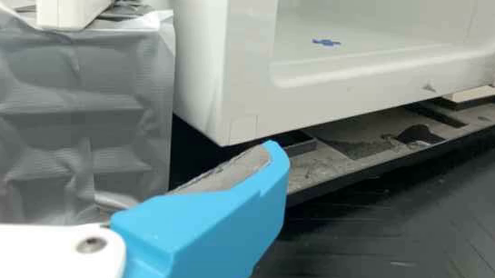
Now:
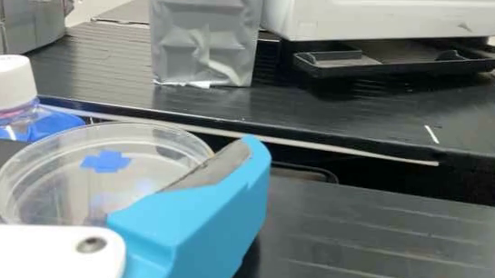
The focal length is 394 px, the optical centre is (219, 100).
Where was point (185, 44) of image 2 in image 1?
[51, 173]
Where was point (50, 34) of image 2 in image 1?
out of view
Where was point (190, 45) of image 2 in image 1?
[59, 175]
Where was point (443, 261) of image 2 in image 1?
out of view
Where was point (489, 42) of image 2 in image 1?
[453, 98]
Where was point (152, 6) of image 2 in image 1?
out of view
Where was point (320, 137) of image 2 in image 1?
out of view
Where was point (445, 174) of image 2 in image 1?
out of view
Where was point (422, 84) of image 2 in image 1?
[395, 175]
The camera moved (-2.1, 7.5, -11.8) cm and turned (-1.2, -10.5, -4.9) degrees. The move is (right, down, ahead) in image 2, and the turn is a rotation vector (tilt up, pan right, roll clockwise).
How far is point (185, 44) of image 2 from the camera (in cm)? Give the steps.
In image 1: (51, 173)
Lens distortion: small
Corrected for the turn = (51, 173) rotated by (1.2, 10.5, 4.9) degrees = (126, 150)
Shift in y = 150 - 44 = 106 px
Pixels from centre = 150 - 100 = 50 px
Depth = (focal length × move down - pixels from centre × move ahead) / shift = (394 × 7.5 - 50 × (-11.8)) / 106 = (2955 - (-590)) / 106 = 3545 / 106 = 33.4 cm
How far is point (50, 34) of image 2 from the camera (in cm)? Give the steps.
In image 1: out of view, so can't triangulate
Estimated depth ≈ 44.4 cm
